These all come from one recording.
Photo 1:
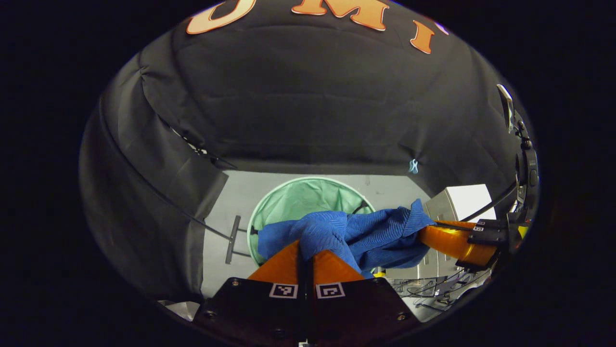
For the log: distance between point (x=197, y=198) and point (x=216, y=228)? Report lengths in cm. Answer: Estimated: 23.3 cm.
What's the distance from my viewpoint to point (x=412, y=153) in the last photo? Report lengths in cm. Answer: Point (x=412, y=153) in the last photo sits about 87.5 cm away.
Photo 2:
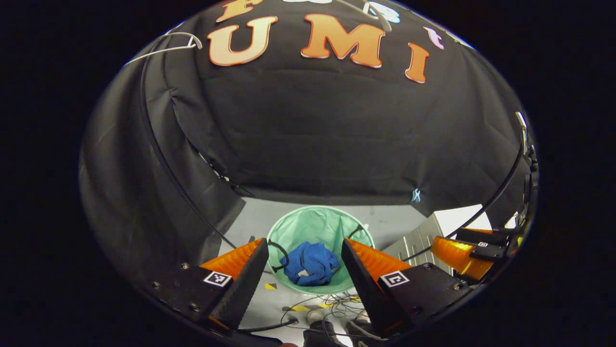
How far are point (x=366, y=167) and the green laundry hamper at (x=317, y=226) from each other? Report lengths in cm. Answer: ~49.1 cm
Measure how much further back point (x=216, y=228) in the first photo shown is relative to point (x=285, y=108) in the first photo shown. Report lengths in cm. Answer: 17.0 cm more distance.
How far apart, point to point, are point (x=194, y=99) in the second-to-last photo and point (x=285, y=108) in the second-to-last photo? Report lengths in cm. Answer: Close to 43.4 cm.
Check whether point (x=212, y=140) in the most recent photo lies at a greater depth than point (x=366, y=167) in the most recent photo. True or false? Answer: False
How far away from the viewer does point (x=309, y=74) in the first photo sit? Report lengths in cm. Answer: Roughly 45.9 cm.
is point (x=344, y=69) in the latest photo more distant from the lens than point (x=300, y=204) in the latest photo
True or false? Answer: False
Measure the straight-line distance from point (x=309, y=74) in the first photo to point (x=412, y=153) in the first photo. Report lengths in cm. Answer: They're about 86.7 cm apart.
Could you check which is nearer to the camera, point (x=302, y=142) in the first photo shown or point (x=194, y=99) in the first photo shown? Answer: Point (x=194, y=99) in the first photo shown is closest.
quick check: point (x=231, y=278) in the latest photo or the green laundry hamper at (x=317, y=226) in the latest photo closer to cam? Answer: Point (x=231, y=278) in the latest photo.
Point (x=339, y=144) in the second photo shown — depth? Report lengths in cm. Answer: 76.4 cm or so.
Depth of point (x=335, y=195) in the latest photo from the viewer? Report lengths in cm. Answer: The camera is 108.8 cm from point (x=335, y=195) in the latest photo.
